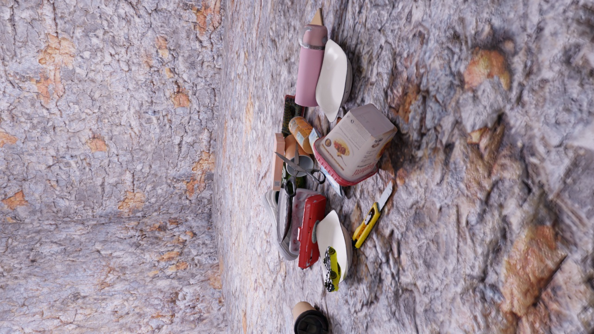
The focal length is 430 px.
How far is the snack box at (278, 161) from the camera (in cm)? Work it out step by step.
Edge pixels: (280, 132), (276, 190)
Real span ~ 17.5 cm
Apparent span = sqrt((280 - 276)**2 + (190 - 132)**2) = 58 px
Distance from the camera = focal length * real span / apparent span = 430 * 17.5 / 58 = 129.7 cm
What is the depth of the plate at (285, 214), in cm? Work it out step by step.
Edge pixels: (284, 187), (281, 242)
Real span ~ 16.0 cm
Apparent span = sqrt((284 - 281)**2 + (242 - 187)**2) = 55 px
Distance from the camera = focal length * real span / apparent span = 430 * 16.0 / 55 = 125.1 cm
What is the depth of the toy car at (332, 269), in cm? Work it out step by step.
Edge pixels: (330, 246), (333, 291)
Real span ~ 10.1 cm
Apparent span = sqrt((333 - 330)**2 + (291 - 246)**2) = 45 px
Distance from the camera = focal length * real span / apparent span = 430 * 10.1 / 45 = 96.5 cm
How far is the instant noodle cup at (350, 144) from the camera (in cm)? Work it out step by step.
Edge pixels: (328, 171), (387, 118)
Real span ~ 15.0 cm
Apparent span = sqrt((387 - 328)**2 + (171 - 118)**2) = 79 px
Distance from the camera = focal length * real span / apparent span = 430 * 15.0 / 79 = 81.6 cm
